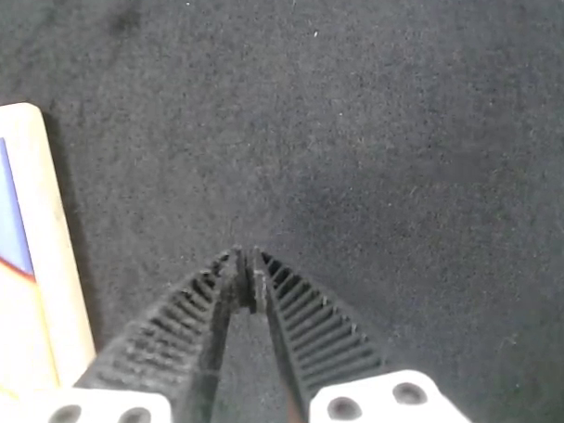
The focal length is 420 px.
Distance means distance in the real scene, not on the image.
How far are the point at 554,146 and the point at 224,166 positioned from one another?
11.7cm

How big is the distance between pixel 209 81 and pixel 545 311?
144mm

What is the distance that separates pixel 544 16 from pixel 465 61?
33mm

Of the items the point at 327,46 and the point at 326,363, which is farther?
the point at 327,46

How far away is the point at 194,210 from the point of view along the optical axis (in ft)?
0.49

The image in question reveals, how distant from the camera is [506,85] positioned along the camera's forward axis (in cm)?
14.9

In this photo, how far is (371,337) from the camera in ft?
0.30

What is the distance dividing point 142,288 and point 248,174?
0.06 metres

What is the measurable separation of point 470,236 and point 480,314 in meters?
0.03

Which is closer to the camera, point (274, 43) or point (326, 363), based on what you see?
point (326, 363)

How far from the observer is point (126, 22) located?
0.15 meters

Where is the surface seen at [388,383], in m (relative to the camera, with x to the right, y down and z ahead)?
(0.019, 0.031, 0.078)

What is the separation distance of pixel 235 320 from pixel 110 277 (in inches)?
1.84

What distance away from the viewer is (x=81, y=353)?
145 millimetres

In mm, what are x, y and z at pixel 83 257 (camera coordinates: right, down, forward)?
(-71, 16, 151)

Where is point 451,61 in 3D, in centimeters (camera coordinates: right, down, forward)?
(6.0, -5.3, 14.9)

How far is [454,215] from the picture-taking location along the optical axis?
0.15 metres

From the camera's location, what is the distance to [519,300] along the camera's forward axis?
150mm

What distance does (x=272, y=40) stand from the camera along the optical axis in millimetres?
150

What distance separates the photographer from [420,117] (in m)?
0.15

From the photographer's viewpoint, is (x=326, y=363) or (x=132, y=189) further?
(x=132, y=189)
